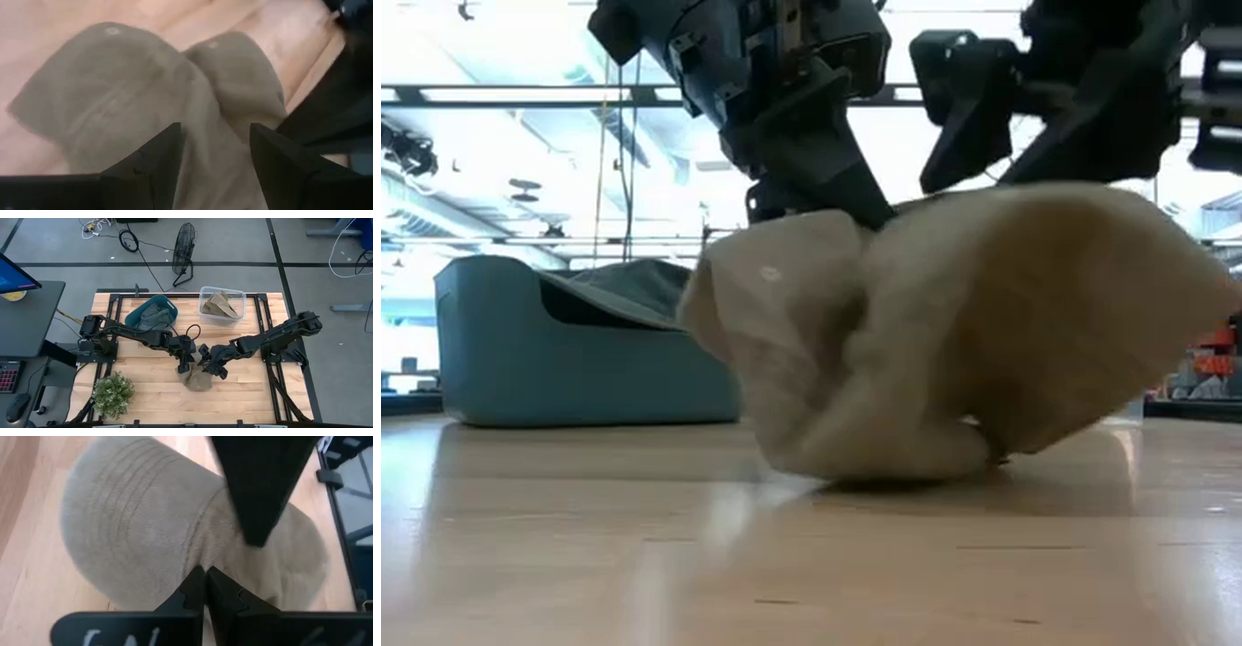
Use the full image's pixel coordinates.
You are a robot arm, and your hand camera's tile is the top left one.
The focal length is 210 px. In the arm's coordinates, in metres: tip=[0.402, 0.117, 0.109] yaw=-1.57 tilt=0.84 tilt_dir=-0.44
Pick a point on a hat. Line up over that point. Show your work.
Hat: pixel (141, 100)
Where the gripper would land: (156, 154)
Gap right in the image ≈ -0.028 m
Gap up in the image ≈ 0.038 m
Image right, in the arm's axes = (cos(yaw), sin(yaw)) = (cos(-1.57), sin(-1.57)) = (0.001, -1.000)
Image up, in the arm's axes = (-sin(yaw), cos(yaw)) = (1.000, 0.001)
Move = gap right * image right + gap up * image up = -0.028 * (0.001, -1.000) + 0.038 * (1.000, 0.001) = (0.038, 0.028) m
New position = tip + move = (0.402, 0.117) + (0.038, 0.028) = (0.440, 0.145) m
Distance to move = sqrt(0.038^2 + 0.028^2) = 0.047 m
Lined up before moving (within 0.02 m)? 0.047 >= 0.02, so no
